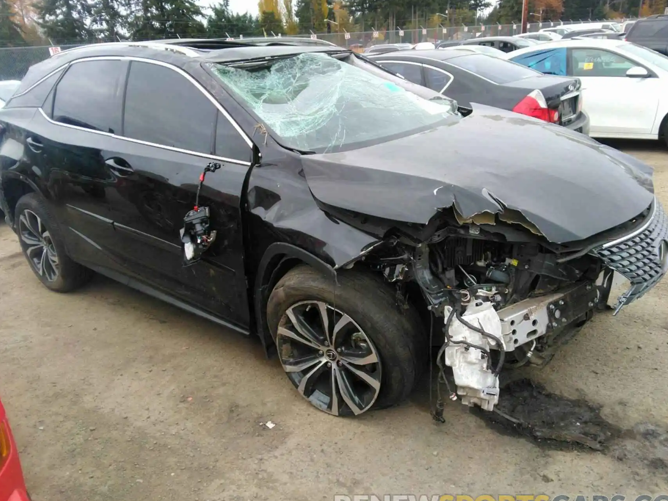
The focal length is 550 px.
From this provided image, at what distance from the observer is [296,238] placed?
273 cm

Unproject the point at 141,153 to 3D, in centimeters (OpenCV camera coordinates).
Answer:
(-118, -60, 342)

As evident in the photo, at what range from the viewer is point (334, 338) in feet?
9.29

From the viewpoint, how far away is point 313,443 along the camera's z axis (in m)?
2.85

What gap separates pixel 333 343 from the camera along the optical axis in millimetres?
2855

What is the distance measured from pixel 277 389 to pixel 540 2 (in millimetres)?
77512

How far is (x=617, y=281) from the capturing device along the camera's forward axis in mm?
2793

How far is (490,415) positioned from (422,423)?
1.23 feet

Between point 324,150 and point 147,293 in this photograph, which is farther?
point 147,293

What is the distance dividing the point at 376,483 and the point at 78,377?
6.99 feet

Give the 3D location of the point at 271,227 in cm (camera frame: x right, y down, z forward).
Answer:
(-32, -12, 284)

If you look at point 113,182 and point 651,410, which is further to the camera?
point 113,182

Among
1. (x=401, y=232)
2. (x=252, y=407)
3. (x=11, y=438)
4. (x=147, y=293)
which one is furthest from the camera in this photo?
(x=147, y=293)

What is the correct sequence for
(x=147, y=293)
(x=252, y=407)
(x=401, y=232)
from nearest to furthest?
(x=401, y=232) < (x=252, y=407) < (x=147, y=293)

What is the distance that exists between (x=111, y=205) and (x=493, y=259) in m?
2.48

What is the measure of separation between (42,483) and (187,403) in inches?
32.0

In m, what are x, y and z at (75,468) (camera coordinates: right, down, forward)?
(-1.32, 1.11, 2.81)

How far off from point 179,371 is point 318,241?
154 centimetres

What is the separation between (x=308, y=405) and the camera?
314cm

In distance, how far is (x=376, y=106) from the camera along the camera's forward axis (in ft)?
11.6

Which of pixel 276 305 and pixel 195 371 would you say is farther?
pixel 195 371

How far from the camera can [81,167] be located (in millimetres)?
3808

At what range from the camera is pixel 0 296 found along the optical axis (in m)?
4.86
